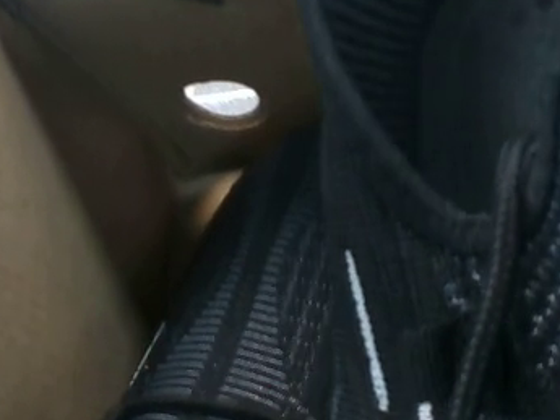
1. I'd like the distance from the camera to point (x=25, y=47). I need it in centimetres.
27 centimetres
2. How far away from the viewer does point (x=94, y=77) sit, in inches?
11 inches
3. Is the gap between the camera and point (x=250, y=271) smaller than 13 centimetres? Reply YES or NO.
NO
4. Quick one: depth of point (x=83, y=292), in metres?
0.29 metres
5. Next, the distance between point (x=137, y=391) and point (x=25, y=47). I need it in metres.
0.10 metres
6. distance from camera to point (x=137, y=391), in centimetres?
25 centimetres
